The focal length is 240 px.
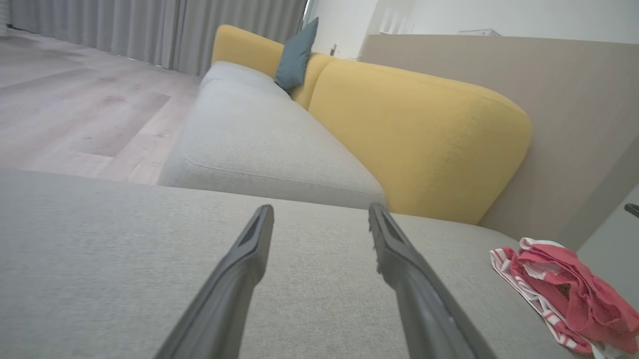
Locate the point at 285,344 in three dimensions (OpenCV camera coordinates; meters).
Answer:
(-0.026, 0.117, 0.183)

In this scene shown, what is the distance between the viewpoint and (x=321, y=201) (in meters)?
0.585

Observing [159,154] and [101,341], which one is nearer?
[101,341]

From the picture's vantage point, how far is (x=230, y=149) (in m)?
0.540

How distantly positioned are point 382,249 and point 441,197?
65.1 cm

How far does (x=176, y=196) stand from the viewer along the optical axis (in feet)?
1.028

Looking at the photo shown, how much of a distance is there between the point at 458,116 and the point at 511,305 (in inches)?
17.54

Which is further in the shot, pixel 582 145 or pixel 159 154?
pixel 159 154

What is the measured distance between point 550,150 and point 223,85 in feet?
4.145

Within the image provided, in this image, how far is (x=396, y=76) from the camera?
0.866 m

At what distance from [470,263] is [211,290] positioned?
0.428 meters

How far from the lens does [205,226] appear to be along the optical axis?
273 millimetres

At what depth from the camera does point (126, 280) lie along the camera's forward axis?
187 mm

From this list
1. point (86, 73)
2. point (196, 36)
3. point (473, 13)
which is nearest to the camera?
point (473, 13)

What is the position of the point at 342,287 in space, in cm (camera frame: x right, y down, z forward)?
(2.4, 10.0, 25.1)

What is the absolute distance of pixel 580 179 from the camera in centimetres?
59.0

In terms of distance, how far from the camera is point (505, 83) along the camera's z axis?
789 millimetres

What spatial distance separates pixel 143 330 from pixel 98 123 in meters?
1.455

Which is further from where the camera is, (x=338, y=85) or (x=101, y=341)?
(x=338, y=85)

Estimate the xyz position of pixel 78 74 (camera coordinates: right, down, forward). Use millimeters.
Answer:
(-1767, -860, 1695)

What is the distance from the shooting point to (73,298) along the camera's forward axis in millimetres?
163

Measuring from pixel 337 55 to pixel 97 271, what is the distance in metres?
2.207

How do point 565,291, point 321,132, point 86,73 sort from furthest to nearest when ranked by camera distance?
point 86,73 → point 321,132 → point 565,291
